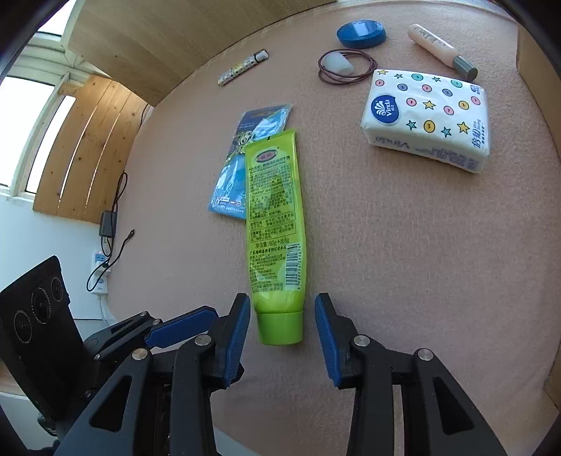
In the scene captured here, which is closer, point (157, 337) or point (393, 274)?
point (393, 274)

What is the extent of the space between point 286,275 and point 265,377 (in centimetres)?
8.8

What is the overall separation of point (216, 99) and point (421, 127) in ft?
0.886

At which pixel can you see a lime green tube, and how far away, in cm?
(275,224), 13.0 cm

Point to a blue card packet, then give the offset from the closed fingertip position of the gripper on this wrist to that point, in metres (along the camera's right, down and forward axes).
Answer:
(231, 181), offset (-0.045, -0.091, 0.052)

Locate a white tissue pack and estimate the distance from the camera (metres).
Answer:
(427, 119), 0.078 metres

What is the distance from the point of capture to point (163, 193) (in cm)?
27.6

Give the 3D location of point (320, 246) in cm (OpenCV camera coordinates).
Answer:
(2.5, 0.2, 13.4)

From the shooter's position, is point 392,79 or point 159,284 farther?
point 159,284

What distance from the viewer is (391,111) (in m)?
0.090

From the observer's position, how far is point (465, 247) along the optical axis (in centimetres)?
8.5

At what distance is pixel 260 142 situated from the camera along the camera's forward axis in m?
0.158

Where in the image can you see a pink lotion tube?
(439, 46)

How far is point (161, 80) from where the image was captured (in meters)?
0.360

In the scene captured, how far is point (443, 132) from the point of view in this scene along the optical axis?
7.4 cm

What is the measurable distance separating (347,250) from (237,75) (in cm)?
27.3

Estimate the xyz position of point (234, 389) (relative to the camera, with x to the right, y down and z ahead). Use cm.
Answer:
(-4.1, 12.8, 15.6)

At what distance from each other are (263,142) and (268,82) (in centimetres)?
10.3

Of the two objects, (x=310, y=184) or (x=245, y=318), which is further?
(x=310, y=184)

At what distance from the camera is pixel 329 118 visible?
0.142 meters

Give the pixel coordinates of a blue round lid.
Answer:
(361, 33)

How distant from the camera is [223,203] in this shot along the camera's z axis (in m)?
0.182

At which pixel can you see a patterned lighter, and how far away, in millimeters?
(242, 66), 212 millimeters
